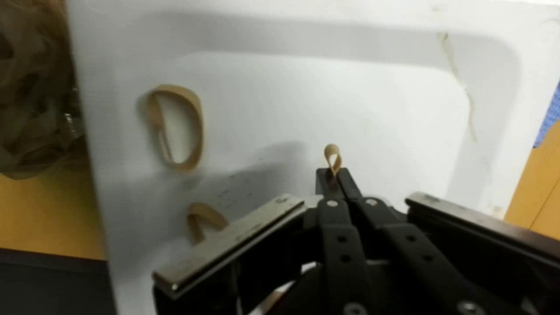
What's the z-distance of the surface at 329,278 from the camera? Round it. Roughly 3 inches.
How far does the camera sit from the surface at 525,41? Round it. Roughly 7 inches.
Which one is less deep in the scene, the surface at 200,162 or the surface at 355,188? The surface at 355,188.
Which is at less depth: the surface at 354,166 or the surface at 53,207? The surface at 354,166.
Depth estimate for the surface at 294,207, please. Round it. Roughly 5 inches.
